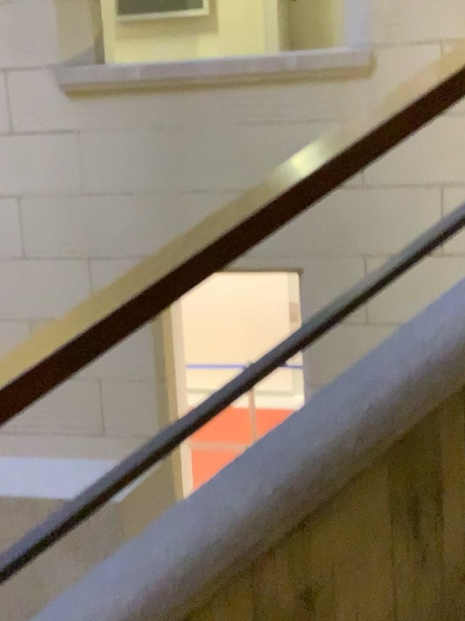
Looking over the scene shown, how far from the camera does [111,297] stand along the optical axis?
4.53 feet

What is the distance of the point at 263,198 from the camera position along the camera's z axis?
4.76 ft

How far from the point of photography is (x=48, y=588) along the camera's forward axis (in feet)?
5.24

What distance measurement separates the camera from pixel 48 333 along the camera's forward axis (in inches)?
53.2

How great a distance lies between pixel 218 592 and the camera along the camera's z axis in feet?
4.76

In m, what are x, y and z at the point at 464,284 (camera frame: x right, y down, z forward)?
(0.43, -0.05, 1.78)

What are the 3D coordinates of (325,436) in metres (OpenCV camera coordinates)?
(0.15, 0.20, 1.57)

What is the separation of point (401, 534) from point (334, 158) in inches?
24.2

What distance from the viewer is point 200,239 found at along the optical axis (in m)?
1.42

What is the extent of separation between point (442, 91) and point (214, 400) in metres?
0.62

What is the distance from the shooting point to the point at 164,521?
1.59 metres

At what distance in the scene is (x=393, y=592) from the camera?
5.22ft

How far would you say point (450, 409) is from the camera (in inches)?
62.3

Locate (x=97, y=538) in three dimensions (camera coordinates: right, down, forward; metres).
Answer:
(-0.22, 0.38, 1.63)
